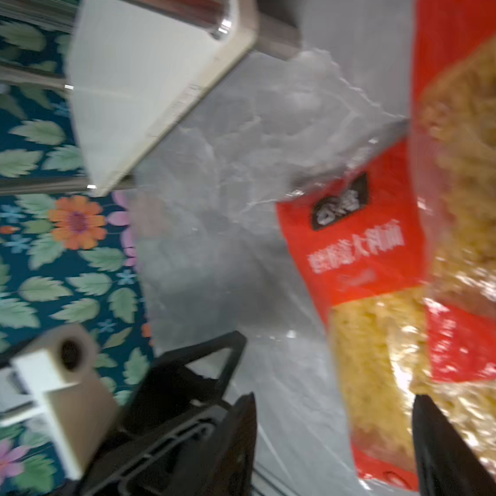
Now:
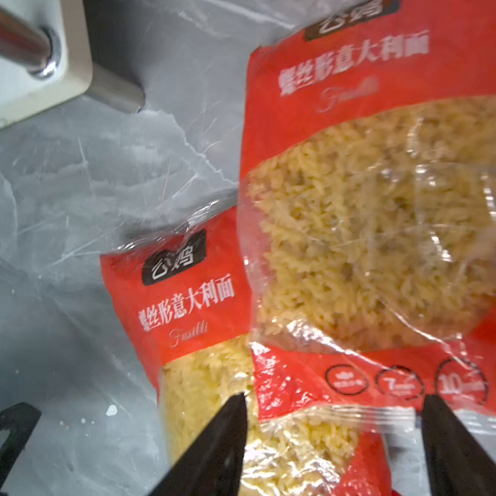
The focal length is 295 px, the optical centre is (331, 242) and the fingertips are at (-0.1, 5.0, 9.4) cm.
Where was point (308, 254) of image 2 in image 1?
out of view
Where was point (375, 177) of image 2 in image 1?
out of view
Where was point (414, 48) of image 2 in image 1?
out of view
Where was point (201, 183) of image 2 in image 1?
[358, 121]
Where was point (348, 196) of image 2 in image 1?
out of view
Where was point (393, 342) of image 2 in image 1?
out of view
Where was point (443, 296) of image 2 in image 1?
out of view
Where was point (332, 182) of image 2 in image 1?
out of view
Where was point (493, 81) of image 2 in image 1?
out of view
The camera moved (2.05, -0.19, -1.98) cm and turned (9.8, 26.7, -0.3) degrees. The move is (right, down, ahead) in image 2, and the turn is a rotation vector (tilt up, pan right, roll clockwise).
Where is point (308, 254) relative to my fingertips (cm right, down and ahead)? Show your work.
Match in image 1: out of view, so can't triangulate
Estimated depth ≈ 14.6 cm
Right of the camera = (x - centre x) × depth / focal length = (308 - 331) × 14.6 / 295 = -1.1 cm
Down from the camera = (y - centre y) × depth / focal length = (254 - 242) × 14.6 / 295 = 0.6 cm
Offset = (right, down, depth) - fingertips = (-1.1, 0.6, 14.6) - (-0.1, 5.0, 9.4) = (-1.0, -4.4, 5.2) cm
Between the fingers? no
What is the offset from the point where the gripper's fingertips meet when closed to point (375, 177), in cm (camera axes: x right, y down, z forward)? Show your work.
Match in image 1: out of view, so can't triangulate
Estimated depth ≈ 13.1 cm
Right of the camera ≈ 1.9 cm
Down from the camera ≈ -2.7 cm
Offset = (right, down, depth) - fingertips = (1.9, -2.7, 13.1) - (-0.1, 5.0, 9.4) = (2.0, -7.7, 3.7) cm
Between the fingers? no
